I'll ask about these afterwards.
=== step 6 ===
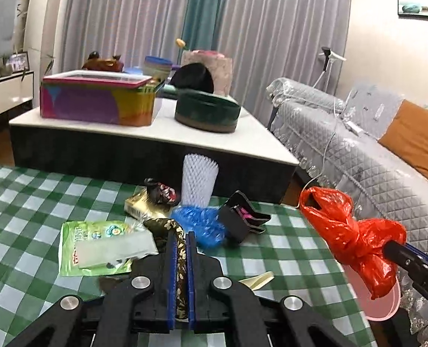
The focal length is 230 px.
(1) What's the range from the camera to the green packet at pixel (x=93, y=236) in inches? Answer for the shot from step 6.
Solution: About 10.5 inches
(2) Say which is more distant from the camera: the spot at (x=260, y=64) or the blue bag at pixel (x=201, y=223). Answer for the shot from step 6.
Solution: The spot at (x=260, y=64)
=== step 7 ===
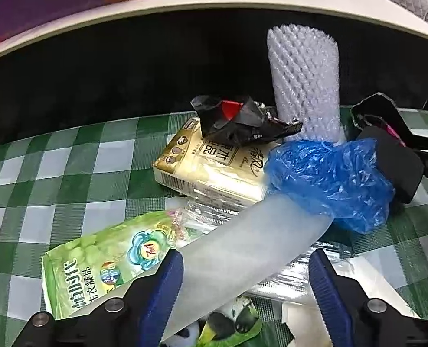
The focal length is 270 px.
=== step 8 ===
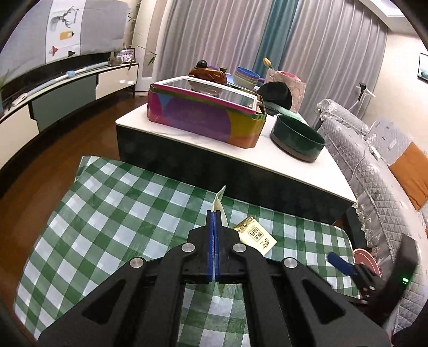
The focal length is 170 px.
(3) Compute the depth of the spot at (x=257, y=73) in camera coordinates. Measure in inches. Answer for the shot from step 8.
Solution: About 65.1 inches
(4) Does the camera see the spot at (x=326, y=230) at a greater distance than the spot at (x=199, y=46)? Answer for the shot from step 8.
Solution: No
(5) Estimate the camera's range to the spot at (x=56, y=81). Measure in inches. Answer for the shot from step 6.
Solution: About 12.7 inches
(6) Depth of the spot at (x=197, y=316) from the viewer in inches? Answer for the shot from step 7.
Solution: About 4.7 inches
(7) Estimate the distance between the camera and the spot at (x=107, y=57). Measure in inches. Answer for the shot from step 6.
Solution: About 73.1 inches
